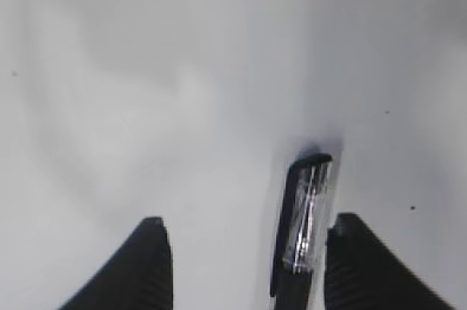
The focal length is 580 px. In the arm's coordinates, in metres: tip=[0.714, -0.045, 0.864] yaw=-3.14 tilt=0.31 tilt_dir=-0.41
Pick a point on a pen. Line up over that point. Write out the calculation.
Pen: at (304, 202)
Spot straight below the gripper: (297, 134)
Error right in the image ≈ 0.004 m
Error up in the image ≈ -0.019 m
Image right, in the arm's axes = (cos(yaw), sin(yaw)) = (cos(-3.14), sin(-3.14)) = (-1.000, -0.002)
Image up, in the arm's axes = (-sin(yaw), cos(yaw)) = (0.002, -1.000)
Move = error right × image right + error up × image up = 0.004 × (-1.000, -0.002) + (-0.019) × (0.002, -1.000) = (-0.004, 0.019) m
Target = tip + move = (0.714, -0.045) + (-0.004, 0.019) = (0.710, -0.026) m
Length of the move = √((-0.004)² + 0.019²) = 0.019 m
Lined up to begin with (within 0.02 m)? 0.019 < 0.02, so yes
